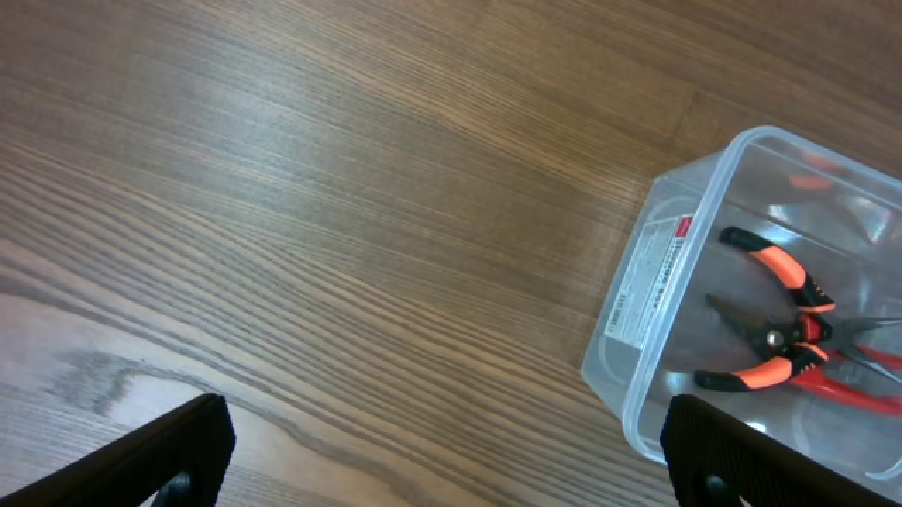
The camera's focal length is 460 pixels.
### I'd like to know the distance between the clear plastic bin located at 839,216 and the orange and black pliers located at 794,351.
approx. 11.3 cm

